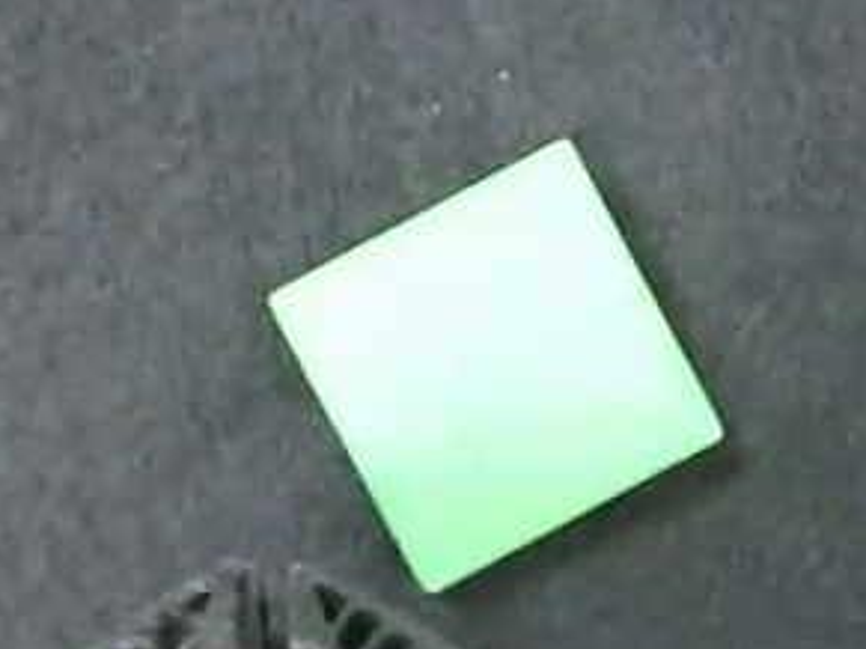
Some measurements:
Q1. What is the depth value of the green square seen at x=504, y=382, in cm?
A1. Around 13.8 cm.

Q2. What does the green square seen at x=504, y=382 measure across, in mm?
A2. Around 35 mm.

